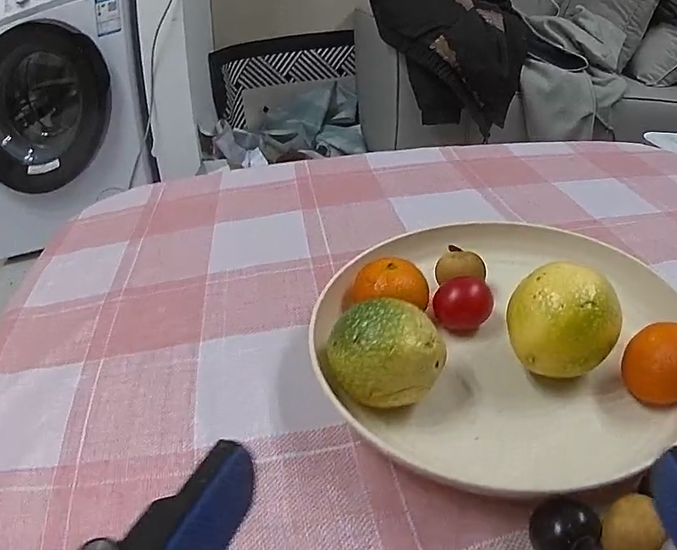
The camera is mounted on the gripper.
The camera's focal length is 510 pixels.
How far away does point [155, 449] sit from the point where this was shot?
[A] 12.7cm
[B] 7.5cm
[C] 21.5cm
[C] 21.5cm
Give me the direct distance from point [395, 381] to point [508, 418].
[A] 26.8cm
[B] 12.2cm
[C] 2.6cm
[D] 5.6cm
[D] 5.6cm
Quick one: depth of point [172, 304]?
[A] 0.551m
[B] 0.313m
[B] 0.313m
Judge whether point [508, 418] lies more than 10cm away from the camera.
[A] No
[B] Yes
[B] Yes
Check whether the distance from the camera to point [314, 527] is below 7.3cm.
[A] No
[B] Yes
[A] No
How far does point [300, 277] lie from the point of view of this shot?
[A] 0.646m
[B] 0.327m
[B] 0.327m
